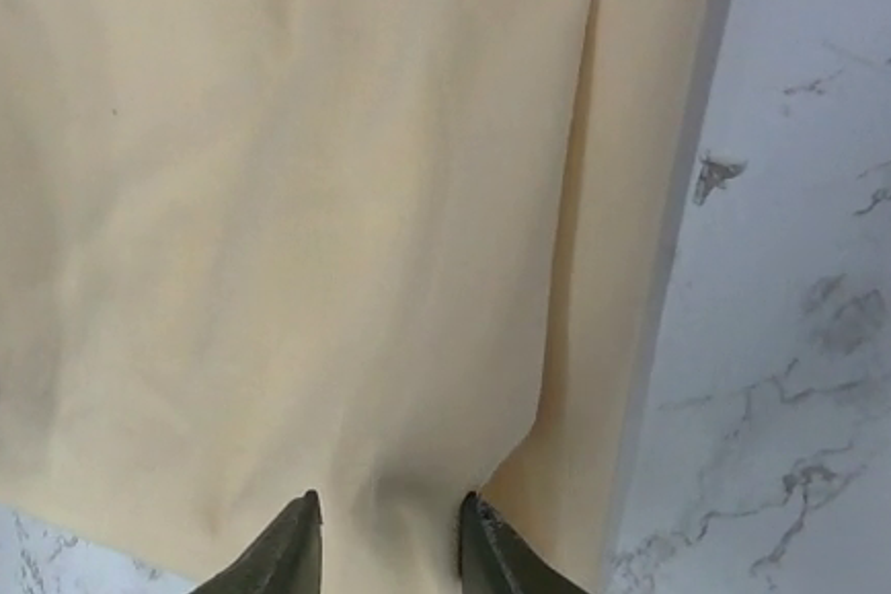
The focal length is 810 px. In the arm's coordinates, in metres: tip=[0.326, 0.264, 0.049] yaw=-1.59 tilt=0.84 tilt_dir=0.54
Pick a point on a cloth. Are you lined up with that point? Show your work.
Cloth: pixel (214, 177)
Going straight down, the gripper lands at: (431, 497)
Gap right in the picture ≈ -0.055 m
Gap up in the picture ≈ 0.065 m
Picture right, in the arm's axes = (cos(yaw), sin(yaw)) = (cos(-1.59), sin(-1.59)) = (-0.019, -1.000)
Picture up, in the arm's axes = (-sin(yaw), cos(yaw)) = (1.000, -0.019)
Move = gap right × picture right + gap up × picture up = -0.055 × (-0.019, -1.000) + 0.065 × (1.000, -0.019) = (0.066, 0.054) m
New position = tip + move = (0.326, 0.264) + (0.066, 0.054) = (0.392, 0.318) m
Distance to move = √(0.066² + 0.054²) = 0.085 m
Lined up (within 0.02 m)? 0.085 ≥ 0.02, so no
